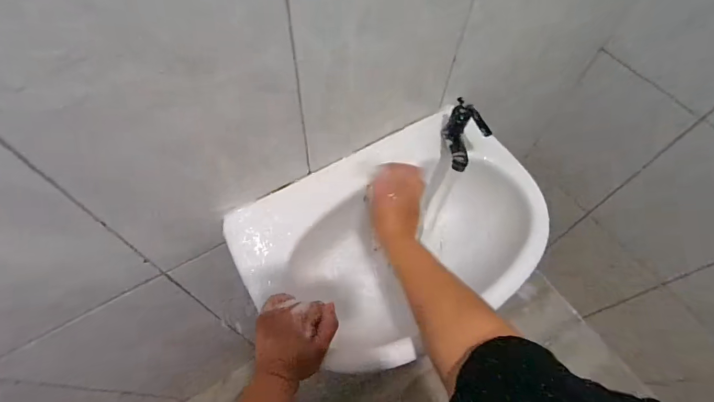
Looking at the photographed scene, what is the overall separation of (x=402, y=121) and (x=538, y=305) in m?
1.021

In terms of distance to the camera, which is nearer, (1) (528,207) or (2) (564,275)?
(1) (528,207)

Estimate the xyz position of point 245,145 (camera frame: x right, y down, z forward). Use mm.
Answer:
(-134, -67, 444)

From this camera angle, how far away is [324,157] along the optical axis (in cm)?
53.6

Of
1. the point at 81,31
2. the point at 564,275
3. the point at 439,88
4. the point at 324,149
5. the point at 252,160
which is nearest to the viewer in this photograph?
the point at 81,31

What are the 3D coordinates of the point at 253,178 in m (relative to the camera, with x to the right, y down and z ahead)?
(-0.141, -0.030, 0.501)

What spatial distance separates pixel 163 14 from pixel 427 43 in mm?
319

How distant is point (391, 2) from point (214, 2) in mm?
187

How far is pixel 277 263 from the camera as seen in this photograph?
0.495m

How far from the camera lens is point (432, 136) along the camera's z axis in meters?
0.593

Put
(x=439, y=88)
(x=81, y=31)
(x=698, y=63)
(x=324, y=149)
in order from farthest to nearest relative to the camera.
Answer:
1. (x=698, y=63)
2. (x=439, y=88)
3. (x=324, y=149)
4. (x=81, y=31)

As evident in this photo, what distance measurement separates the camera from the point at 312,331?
0.409m

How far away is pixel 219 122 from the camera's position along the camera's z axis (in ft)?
1.300

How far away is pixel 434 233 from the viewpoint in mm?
628

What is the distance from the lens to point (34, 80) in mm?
263

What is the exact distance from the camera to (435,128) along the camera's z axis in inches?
23.51

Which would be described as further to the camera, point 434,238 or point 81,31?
point 434,238

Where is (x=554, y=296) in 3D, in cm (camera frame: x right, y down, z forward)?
(67.1, 32.3, 125.0)

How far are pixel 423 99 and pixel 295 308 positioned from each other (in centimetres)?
36.5

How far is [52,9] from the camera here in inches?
9.31

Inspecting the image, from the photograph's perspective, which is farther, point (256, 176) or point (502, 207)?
point (502, 207)

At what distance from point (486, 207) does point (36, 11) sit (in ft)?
1.819

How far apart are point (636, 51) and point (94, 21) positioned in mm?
1031
